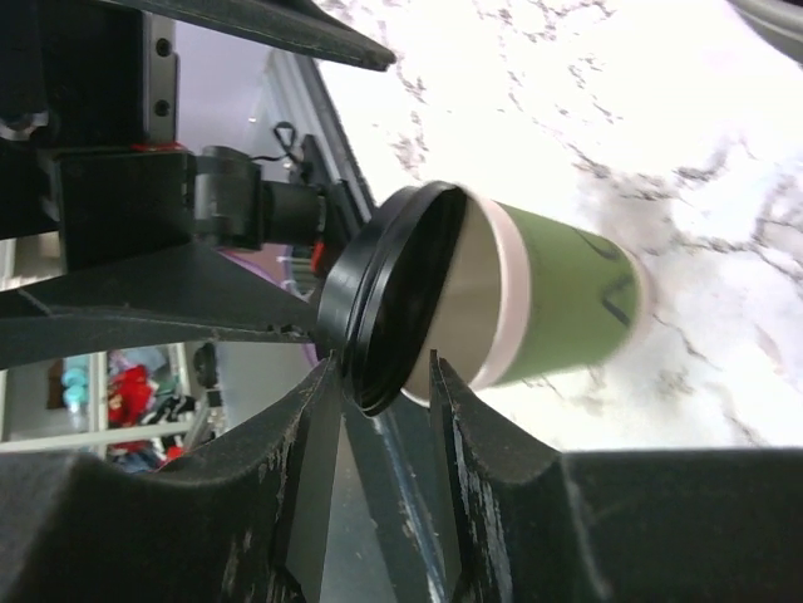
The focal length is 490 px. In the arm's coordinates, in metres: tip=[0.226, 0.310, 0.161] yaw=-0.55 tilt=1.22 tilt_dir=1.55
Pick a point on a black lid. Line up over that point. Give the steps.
Black lid: pixel (380, 295)
Going straight down, the gripper lands at: (471, 364)
Gap right in the image ≈ 0.006 m, ignoring height (the point only appears left of the landing spot because of the viewpoint)
Gap up in the image ≈ 0.021 m
Image right, in the arm's axes = (cos(yaw), sin(yaw)) = (cos(-0.55), sin(-0.55)) = (0.853, -0.523)
Image up, in the arm's axes = (-sin(yaw), cos(yaw)) = (0.523, 0.853)
Move = gap right × image right + gap up × image up = 0.006 × (0.853, -0.523) + 0.021 × (0.523, 0.853) = (0.016, 0.015) m
Goal = tip + move = (0.226, 0.310) + (0.016, 0.015) = (0.242, 0.325) m
Distance to move = √(0.016² + 0.015²) = 0.022 m
Already lined up (within 0.02 m)? 0.022 ≥ 0.02, so no
